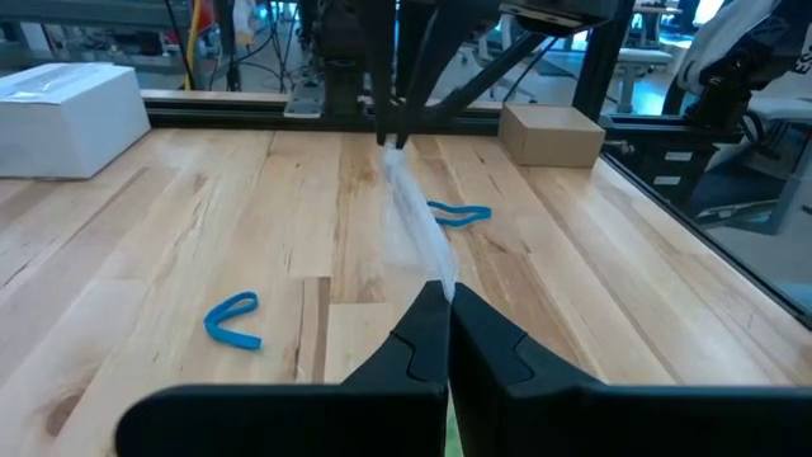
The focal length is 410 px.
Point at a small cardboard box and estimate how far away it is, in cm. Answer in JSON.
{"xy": [551, 137], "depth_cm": 51.8}
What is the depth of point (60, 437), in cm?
20.6
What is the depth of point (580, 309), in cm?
31.5
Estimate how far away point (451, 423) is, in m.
0.23
